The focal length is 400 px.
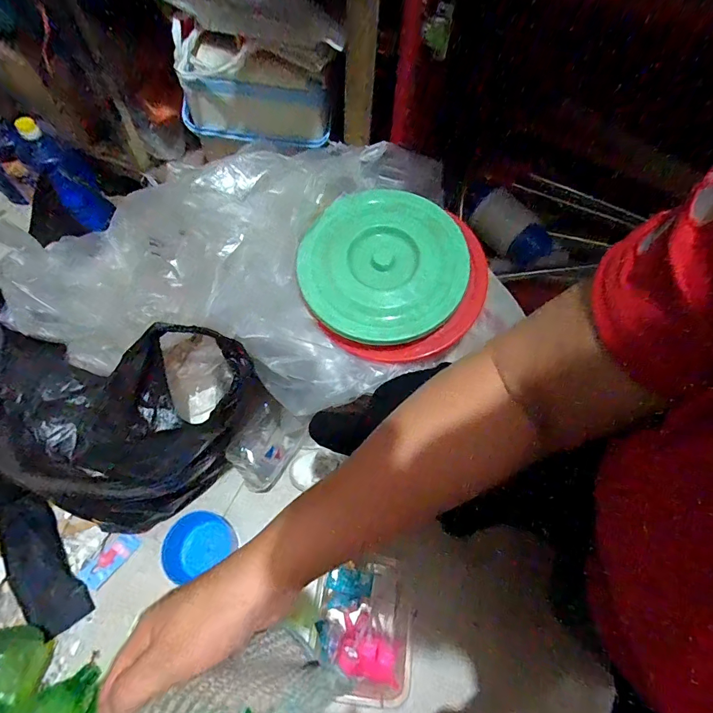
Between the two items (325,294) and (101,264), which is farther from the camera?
(101,264)

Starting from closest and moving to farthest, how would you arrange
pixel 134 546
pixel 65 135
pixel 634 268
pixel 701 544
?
pixel 634 268
pixel 701 544
pixel 134 546
pixel 65 135

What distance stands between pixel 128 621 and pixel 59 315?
0.51m

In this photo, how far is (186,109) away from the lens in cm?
71.9

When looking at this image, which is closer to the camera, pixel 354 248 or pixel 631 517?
pixel 631 517

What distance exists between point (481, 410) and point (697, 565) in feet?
0.55

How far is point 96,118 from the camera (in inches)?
32.78

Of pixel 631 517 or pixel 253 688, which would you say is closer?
pixel 253 688

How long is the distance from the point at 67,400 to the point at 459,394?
1.511 ft

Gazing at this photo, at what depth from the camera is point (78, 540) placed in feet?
2.21

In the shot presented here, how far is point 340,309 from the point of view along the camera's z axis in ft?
1.65

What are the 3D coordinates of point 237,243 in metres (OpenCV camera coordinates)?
(-0.149, -0.140, 0.499)

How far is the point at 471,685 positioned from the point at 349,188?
2.548 ft

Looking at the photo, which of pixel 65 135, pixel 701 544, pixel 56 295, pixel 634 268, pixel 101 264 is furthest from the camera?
pixel 65 135

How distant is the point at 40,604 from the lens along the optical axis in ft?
2.07

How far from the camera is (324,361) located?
521mm

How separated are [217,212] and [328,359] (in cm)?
23.0

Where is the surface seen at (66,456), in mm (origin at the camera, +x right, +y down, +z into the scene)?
(-340, 117, 469)

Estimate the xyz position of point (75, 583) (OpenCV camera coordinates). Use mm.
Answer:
(-458, 370, 653)

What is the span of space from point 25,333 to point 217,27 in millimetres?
541

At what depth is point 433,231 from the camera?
20.84 inches

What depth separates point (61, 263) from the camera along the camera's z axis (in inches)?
21.25

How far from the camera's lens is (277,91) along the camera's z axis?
2.124ft
